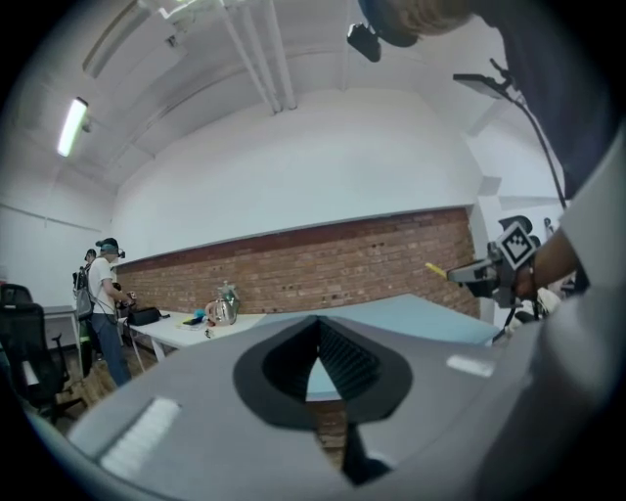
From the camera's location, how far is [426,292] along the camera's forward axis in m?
1.10

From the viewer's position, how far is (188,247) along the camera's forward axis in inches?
44.40

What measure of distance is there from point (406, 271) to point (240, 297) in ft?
4.78

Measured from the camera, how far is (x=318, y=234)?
1.21 metres

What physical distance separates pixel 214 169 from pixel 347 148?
1.27 m

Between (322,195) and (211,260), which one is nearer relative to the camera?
(322,195)

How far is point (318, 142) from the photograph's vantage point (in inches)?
45.02

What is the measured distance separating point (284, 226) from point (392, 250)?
2.974ft

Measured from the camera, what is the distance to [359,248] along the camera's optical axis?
1178mm

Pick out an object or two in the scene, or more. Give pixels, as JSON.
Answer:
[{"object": "knife", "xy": [435, 269]}]

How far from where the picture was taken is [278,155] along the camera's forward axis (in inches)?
45.41

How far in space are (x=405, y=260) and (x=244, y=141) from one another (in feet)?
6.18

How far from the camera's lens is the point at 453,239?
1148mm

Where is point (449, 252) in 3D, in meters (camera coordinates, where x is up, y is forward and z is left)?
(-0.053, 1.137, -1.288)

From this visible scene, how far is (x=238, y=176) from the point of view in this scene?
115.6 centimetres

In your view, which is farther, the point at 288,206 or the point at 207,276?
the point at 207,276

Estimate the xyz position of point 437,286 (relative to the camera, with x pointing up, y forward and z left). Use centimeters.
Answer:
(-35.5, 110.3, -111.5)
